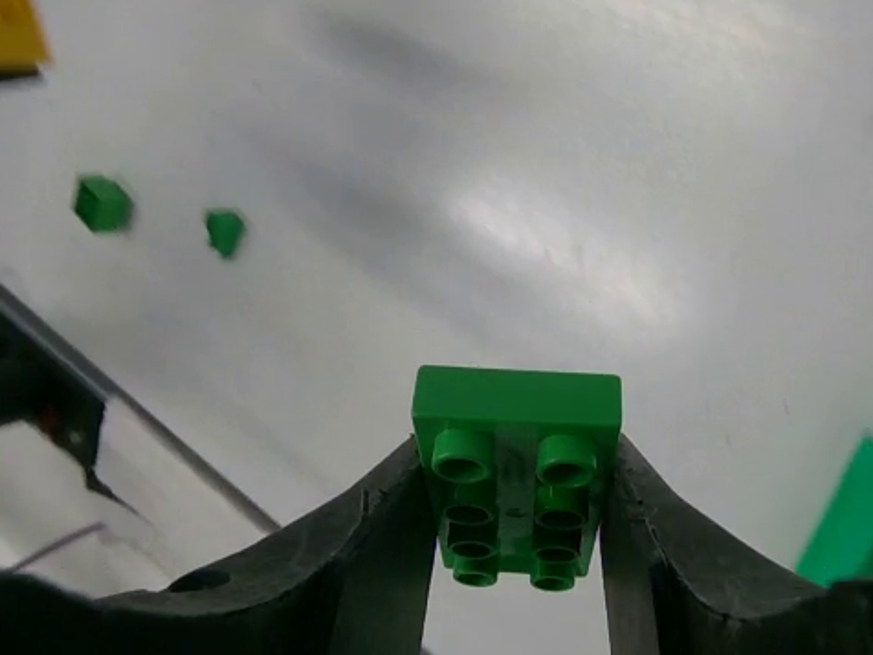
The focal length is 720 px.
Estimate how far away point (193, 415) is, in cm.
55.8
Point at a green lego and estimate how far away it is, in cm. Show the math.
Location: (103, 206)
Edge pixels: (74, 204), (132, 204)
Size in pixels = 132 - 74 = 58 px
Actual size: about 4.2 cm
Distance from the camera = focal length * actual size / size in pixels = 720 * 4.2 / 58 = 52.1 cm
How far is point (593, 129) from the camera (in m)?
0.343
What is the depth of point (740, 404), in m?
0.336
